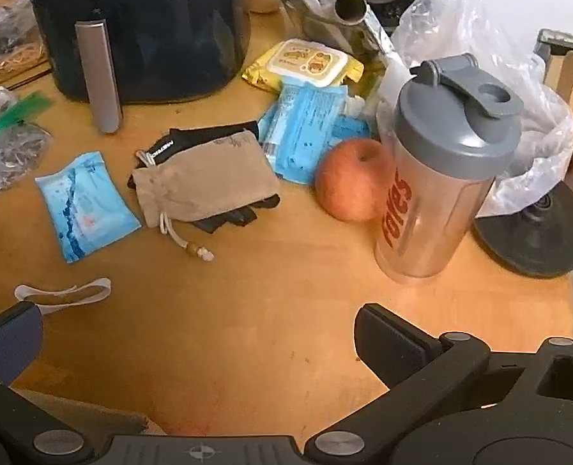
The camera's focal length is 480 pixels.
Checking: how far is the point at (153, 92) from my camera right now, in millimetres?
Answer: 516 mm
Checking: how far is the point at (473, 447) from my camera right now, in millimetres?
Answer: 66 mm
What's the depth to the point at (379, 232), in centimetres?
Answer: 40.5 cm
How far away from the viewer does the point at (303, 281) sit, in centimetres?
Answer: 40.7 cm
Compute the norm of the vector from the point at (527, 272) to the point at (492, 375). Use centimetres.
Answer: 36.0 cm
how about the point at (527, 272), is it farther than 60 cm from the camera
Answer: No
